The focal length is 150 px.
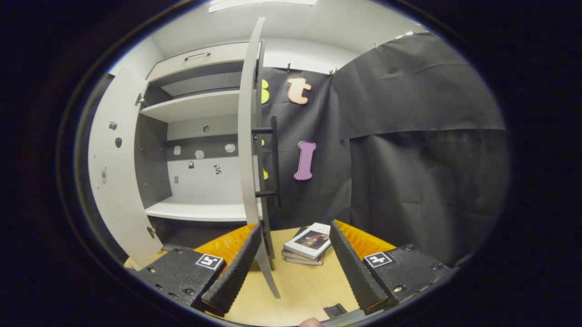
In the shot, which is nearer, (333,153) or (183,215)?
(183,215)

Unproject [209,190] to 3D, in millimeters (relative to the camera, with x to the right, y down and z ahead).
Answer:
(-396, 130, 609)

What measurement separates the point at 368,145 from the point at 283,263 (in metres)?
0.833

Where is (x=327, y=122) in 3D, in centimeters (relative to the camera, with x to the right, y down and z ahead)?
(25.7, -36.2, 99.0)

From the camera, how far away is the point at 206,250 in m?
0.079

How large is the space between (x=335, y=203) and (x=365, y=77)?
40.04 inches

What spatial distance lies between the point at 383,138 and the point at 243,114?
722 mm

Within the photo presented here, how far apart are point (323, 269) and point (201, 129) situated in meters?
0.929

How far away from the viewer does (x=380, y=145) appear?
2.133ft

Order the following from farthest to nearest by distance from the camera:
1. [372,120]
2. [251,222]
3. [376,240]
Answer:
[372,120] > [251,222] > [376,240]

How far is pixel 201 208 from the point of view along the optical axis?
19.10 inches

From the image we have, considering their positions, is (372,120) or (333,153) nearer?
(372,120)

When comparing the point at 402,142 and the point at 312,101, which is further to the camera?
the point at 312,101

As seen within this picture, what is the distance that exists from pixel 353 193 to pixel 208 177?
89.9cm

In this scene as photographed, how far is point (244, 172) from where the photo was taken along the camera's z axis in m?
0.160

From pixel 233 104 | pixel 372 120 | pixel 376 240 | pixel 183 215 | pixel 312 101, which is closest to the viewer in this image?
pixel 376 240

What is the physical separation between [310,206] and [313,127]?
2.087 feet

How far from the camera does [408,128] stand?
477mm

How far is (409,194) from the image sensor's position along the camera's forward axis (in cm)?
52.6

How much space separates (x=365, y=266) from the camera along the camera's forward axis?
61 mm

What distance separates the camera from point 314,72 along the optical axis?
0.968 meters

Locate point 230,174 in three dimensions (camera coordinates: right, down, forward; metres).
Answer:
(-0.290, 0.042, 0.634)

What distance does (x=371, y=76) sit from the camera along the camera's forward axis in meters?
0.596
